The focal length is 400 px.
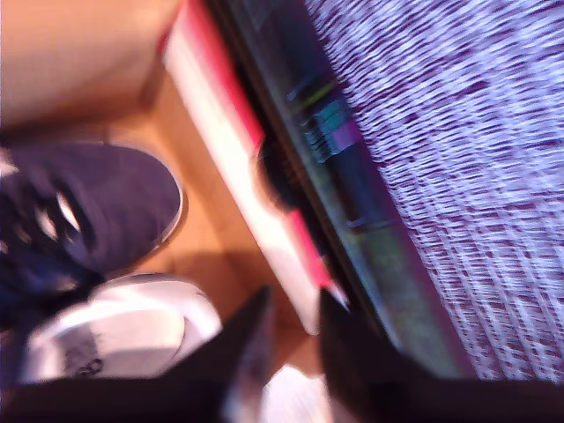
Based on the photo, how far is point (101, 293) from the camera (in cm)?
21.4

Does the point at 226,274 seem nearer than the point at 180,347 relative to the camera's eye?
No

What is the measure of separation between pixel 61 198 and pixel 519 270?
0.230 metres

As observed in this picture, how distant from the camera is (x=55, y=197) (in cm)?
21.6

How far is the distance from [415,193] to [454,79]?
56 mm

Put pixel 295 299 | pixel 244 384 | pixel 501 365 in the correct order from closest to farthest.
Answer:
pixel 244 384 → pixel 501 365 → pixel 295 299

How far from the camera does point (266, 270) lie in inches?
11.15

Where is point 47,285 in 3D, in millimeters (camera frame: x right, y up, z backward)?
(-121, -37, -203)

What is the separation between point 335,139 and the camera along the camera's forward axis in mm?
213

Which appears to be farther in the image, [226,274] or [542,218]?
[226,274]

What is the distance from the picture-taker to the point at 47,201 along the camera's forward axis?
0.213 metres

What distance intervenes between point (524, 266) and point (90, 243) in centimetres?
21.8

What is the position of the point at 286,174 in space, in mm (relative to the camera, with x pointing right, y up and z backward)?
(0, 22, -241)

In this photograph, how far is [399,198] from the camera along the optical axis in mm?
202

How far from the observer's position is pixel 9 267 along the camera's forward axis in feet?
0.638

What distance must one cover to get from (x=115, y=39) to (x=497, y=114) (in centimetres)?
19.3

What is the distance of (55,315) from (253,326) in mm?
147

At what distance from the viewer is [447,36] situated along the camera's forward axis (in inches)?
6.12

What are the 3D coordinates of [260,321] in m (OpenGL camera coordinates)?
(-0.007, -0.028, -0.103)

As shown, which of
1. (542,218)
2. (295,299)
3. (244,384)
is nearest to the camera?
(244,384)

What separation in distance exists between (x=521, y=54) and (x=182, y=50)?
176mm

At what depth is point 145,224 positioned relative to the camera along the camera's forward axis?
0.831 ft

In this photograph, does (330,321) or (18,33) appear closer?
(330,321)
